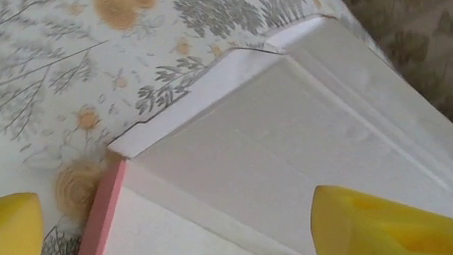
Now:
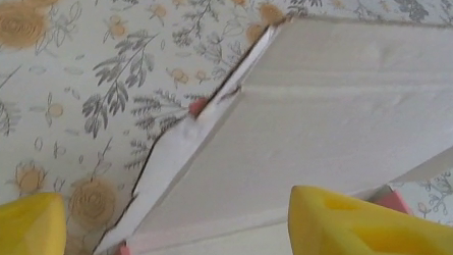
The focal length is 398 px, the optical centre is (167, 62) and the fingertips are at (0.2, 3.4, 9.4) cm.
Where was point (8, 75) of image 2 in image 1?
[99, 42]
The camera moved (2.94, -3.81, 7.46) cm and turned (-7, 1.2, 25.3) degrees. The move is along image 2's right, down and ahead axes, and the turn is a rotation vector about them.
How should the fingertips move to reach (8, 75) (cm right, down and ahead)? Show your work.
Same point in image 1: (99, 42)
Lens distortion: small
With the camera's turn undone = (99, 42) rotated by (7, -1.2, -25.3) degrees = (77, 28)
Parallax in x = 77 - 8 = 69 px
Pixels from centre = 77 - 167 = -90 px
Depth = (focal length * move right - pixels from centre * move ahead) / parallax = (398 * 2.94 - (-90) * 7.46) / 69 = (1170.12 - (-671.4)) / 69 = 1841.52 / 69 = 26.7 cm
Right of the camera = (x - centre x) * depth / focal length = (8 - 167) * 26.7 / 398 = -10.7 cm
Down from the camera = (y - centre y) * depth / focal length = (75 - 62) * 26.7 / 398 = 0.9 cm
Offset = (right, down, depth) - fingertips = (-10.7, 0.9, 26.7) - (0.2, 3.4, 9.4) = (-10.9, -2.5, 17.3) cm
Between the fingers? no
